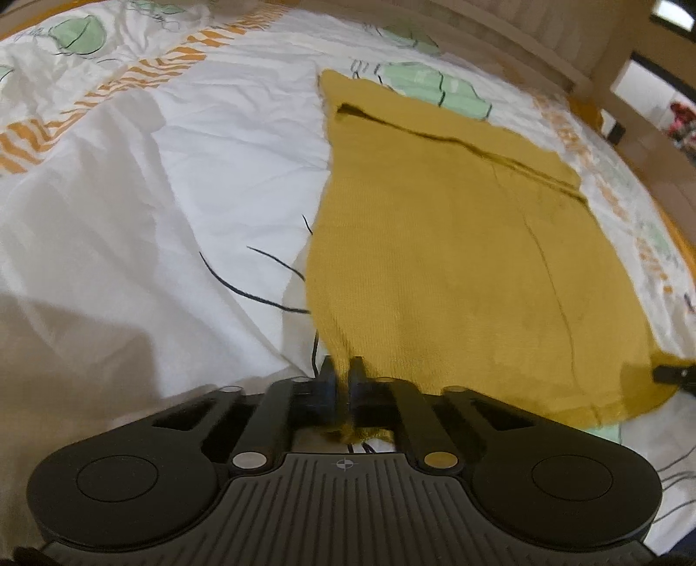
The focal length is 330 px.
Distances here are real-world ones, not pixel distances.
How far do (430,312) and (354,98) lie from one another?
0.919 ft

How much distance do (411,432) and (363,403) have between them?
2.9 centimetres

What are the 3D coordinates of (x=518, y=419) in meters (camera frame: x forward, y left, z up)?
(0.074, -0.048, -0.035)

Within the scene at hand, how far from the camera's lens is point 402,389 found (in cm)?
9.7

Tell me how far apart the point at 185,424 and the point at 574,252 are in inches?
13.40

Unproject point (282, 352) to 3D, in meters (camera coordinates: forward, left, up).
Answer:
(0.142, 0.027, -0.027)

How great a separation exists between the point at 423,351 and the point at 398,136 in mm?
226

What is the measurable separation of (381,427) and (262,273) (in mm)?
100

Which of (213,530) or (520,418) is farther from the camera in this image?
(520,418)

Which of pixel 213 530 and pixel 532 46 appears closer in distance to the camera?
pixel 213 530

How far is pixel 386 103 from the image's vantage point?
338mm

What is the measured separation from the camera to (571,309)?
0.697 ft

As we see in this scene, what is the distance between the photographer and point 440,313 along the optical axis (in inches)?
6.77

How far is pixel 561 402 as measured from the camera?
0.162 meters

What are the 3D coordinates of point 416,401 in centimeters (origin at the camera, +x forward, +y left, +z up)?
(8.8, -2.1, -3.2)

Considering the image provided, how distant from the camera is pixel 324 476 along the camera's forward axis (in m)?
0.057

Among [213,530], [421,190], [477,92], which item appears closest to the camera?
[213,530]

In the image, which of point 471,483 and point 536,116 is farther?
point 536,116

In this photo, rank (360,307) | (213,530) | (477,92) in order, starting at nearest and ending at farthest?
(213,530)
(360,307)
(477,92)

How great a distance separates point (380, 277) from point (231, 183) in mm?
111

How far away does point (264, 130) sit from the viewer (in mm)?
237

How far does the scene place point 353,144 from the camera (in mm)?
251

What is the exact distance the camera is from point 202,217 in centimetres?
16.9
